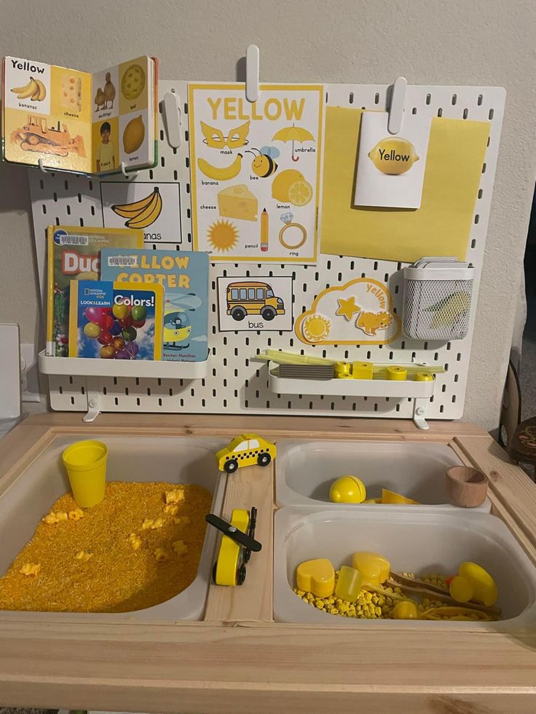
[INFO] the children's book @ (76, 266) distance from lens: 1010 mm
[INFO] the white tray on shelf @ (113, 373) distance from lens: 1000 mm
[INFO] the white rectangular bin @ (367, 466) distance from lens: 1004 mm
[INFO] the white mesh cup holder @ (437, 299) distance from lens: 969 mm
[INFO] the point at (230, 408) distance from lens: 1072 mm
[INFO] the point at (349, 272) distance from lens: 1009 mm
